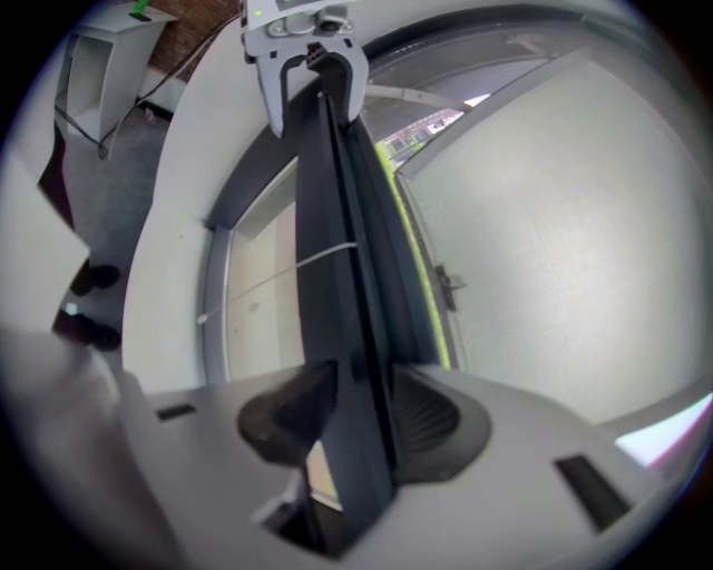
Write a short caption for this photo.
Grippers holding a long dark bar
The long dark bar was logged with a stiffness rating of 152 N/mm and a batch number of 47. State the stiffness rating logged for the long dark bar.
The long dark bar's logged stiffness rating is 152 N/mm.
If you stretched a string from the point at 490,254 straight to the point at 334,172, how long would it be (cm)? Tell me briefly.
The vector from the point at 490,254 to the point at 334,172 has a length of 36.4cm.
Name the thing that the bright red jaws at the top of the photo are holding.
The jaws are grey, holding a dark bar
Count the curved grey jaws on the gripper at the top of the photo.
There are two curved grey jaws on that gripper.
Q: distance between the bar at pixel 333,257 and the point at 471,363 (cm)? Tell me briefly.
The 3D distance between the bar at pixel 333,257 and the point at 471,363 comes to 40.6cm.
